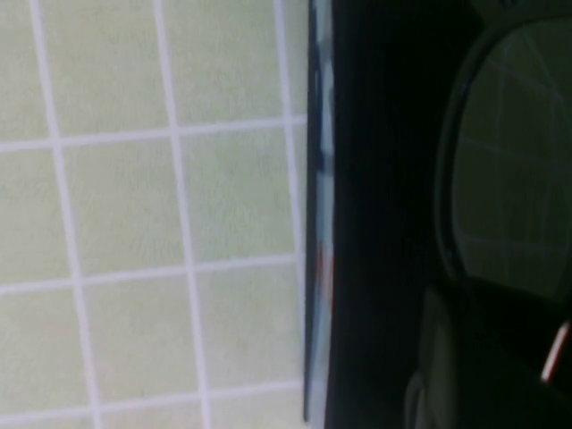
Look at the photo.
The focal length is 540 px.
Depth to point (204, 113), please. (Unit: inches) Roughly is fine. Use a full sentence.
The camera is separated from point (204, 113) by 8 in.
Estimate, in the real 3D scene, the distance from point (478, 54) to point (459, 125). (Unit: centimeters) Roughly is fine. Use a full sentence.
Measured in 3D, the distance from point (478, 54) to point (459, 125) is 2 cm.
